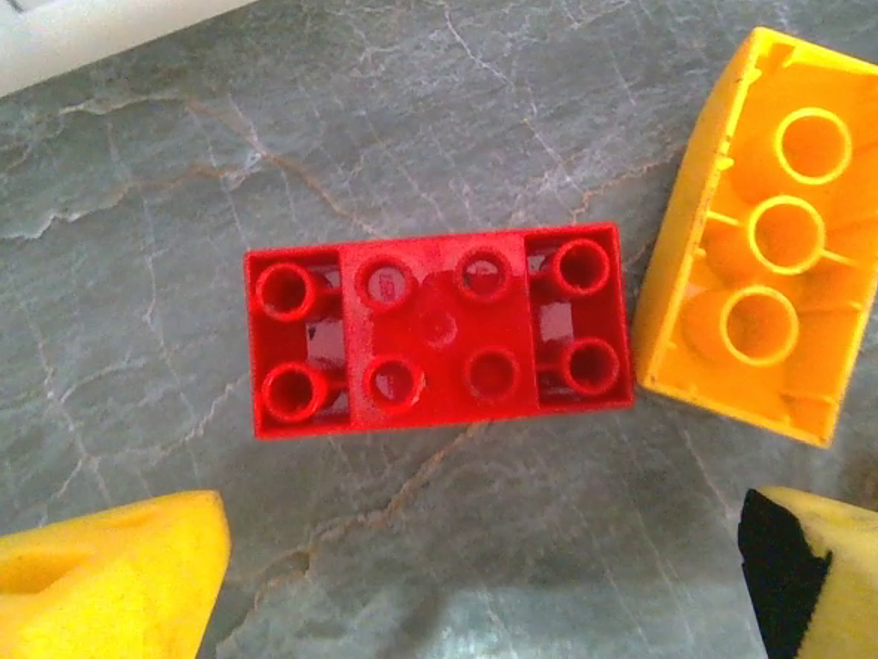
Q1. After rotating the image a quarter turn to the right, would the upturned yellow-orange brick seen at x=774, y=235 sit above or below the red two-by-four brick seen at x=439, y=329?
A1. below

Q2. Would a left-to-right scan of this photo reach the red two-by-four brick seen at x=439, y=329 before the upturned yellow-orange brick seen at x=774, y=235?
A2. yes

